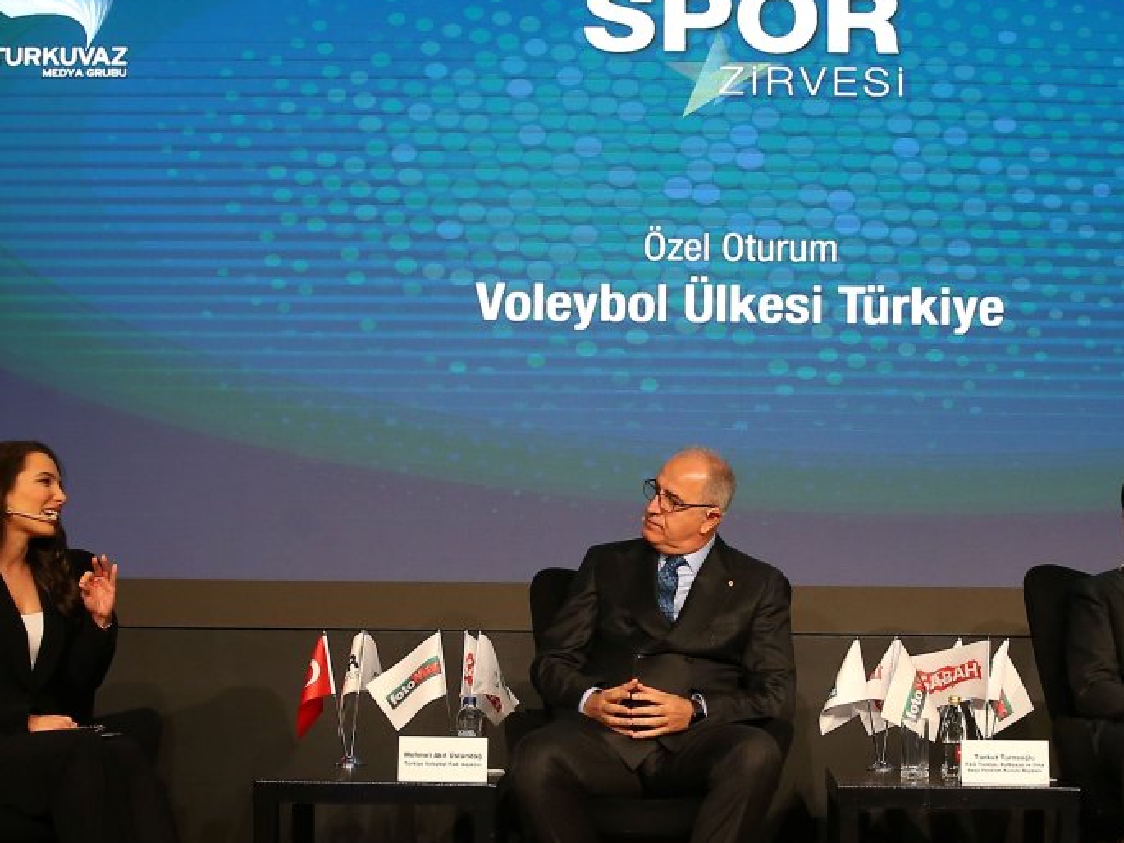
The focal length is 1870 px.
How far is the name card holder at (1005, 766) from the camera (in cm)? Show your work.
Edges: (959, 765), (1050, 765)
Physical span ≈ 20.8 cm
Span in the image = 1050 - 959 = 91 px
Depth = focal length * physical span / span in the image = 1870 * 20.8 / 91 = 427.4 cm
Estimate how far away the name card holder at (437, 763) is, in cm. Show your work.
Edges: (396, 759), (488, 761)
Physical span ≈ 20.7 cm
Span in the image = sqrt((488 - 396)^2 + (761 - 759)^2) = 92 px
Depth = focal length * physical span / span in the image = 1870 * 20.7 / 92 = 420.8 cm
